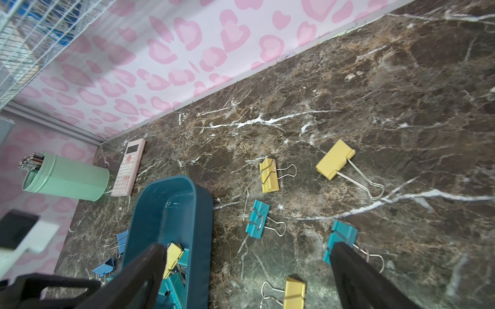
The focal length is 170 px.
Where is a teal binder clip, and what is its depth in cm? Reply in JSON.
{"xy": [258, 217], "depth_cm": 26.7}
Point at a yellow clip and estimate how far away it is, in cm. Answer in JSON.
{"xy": [341, 152], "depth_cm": 24.6}
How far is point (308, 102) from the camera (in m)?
0.315
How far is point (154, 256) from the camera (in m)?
0.086
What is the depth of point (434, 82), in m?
0.233
